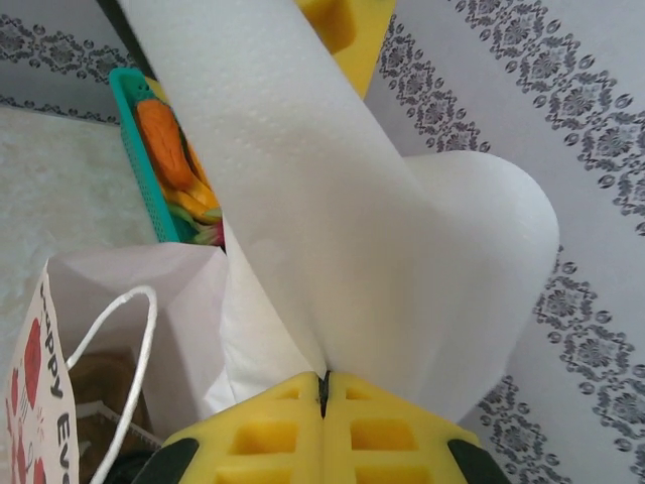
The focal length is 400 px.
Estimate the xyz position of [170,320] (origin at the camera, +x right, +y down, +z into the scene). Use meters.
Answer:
(-0.140, 0.068, 0.363)

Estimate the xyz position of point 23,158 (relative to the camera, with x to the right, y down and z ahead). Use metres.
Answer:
(-0.405, -0.118, 0.531)

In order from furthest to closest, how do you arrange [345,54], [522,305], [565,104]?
[565,104]
[522,305]
[345,54]

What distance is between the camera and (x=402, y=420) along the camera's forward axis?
0.07 meters

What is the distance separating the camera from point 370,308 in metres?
0.10

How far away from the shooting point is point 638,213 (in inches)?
15.58

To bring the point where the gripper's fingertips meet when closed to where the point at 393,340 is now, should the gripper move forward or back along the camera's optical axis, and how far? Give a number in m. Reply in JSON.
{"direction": "forward", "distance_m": 0.020}

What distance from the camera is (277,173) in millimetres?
80

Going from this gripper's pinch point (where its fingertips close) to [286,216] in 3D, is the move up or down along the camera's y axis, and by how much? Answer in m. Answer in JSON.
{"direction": "up", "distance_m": 0.042}

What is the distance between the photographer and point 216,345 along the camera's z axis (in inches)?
12.66

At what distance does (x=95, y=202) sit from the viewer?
557mm

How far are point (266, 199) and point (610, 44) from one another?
0.50m

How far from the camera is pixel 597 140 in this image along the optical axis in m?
0.42

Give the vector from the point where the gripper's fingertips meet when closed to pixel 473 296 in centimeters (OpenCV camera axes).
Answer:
(5.0, -1.8, 3.9)

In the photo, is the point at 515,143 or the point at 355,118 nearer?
the point at 355,118

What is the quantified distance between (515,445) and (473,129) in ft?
1.32

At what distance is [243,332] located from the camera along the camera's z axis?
0.413 feet

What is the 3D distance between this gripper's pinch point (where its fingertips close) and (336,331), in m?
0.02

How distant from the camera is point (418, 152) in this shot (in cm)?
58.1

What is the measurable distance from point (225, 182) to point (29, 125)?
2.121 ft

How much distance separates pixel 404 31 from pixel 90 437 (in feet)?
2.17

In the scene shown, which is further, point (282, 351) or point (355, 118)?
point (282, 351)

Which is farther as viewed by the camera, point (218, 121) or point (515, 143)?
point (515, 143)

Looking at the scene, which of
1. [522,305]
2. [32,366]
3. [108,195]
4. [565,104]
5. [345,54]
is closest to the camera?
[345,54]

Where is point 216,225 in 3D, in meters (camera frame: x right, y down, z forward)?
(-0.158, -0.031, 0.587)

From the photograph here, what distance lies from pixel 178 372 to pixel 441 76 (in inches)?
19.67

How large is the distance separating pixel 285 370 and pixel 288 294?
0.098 feet
